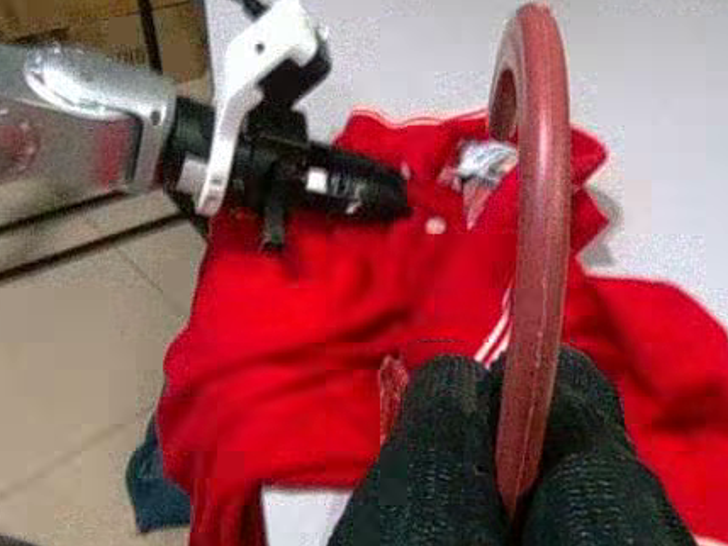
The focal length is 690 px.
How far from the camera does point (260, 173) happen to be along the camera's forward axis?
1.220 ft

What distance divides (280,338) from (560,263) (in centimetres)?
27.7

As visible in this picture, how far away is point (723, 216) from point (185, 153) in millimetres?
344

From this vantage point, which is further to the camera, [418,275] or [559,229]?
[418,275]

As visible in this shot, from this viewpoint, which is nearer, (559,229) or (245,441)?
(559,229)

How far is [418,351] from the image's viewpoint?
1.076 feet

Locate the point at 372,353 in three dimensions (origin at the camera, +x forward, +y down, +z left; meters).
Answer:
(0.335, 0.040, -0.005)

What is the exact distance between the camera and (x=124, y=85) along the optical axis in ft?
1.146

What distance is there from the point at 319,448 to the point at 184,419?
75 mm

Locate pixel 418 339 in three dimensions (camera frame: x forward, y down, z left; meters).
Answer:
(0.333, 0.033, -0.027)

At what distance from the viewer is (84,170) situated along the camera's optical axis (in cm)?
35.6

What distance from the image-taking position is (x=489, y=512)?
0.195ft

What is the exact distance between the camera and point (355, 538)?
0.062m

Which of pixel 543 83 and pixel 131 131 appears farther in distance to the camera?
pixel 131 131

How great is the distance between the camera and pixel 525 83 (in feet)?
0.221

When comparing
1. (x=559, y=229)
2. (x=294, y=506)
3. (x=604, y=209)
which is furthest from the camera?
(x=604, y=209)

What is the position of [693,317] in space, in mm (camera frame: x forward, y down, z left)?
(345, 24, -175)

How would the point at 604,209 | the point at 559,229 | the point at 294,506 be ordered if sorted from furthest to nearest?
the point at 604,209
the point at 294,506
the point at 559,229

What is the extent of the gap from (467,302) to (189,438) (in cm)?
14.7

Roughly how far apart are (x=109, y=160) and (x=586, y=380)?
1.064 ft

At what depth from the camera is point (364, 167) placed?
0.391 metres

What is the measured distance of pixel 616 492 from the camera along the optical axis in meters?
0.059

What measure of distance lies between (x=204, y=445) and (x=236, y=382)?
0.102ft
